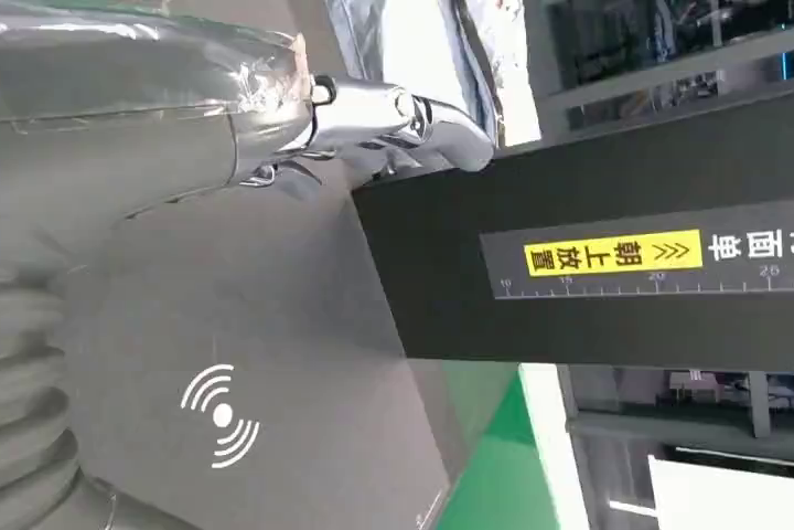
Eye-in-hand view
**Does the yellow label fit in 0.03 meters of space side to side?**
yes

